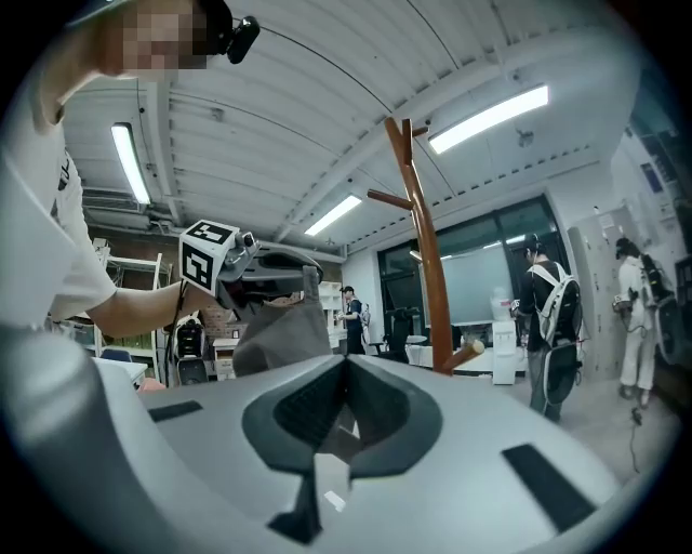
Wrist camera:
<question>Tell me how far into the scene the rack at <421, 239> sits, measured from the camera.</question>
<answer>26.2 centimeters.</answer>
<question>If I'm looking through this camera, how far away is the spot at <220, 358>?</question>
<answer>185.5 centimeters.</answer>
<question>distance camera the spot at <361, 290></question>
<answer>364.3 centimeters.</answer>
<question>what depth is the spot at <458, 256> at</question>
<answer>253.9 centimeters.</answer>
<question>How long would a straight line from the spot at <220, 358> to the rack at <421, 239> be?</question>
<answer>282.7 centimeters.</answer>
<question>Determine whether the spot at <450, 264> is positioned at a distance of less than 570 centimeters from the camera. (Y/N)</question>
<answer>Y.</answer>
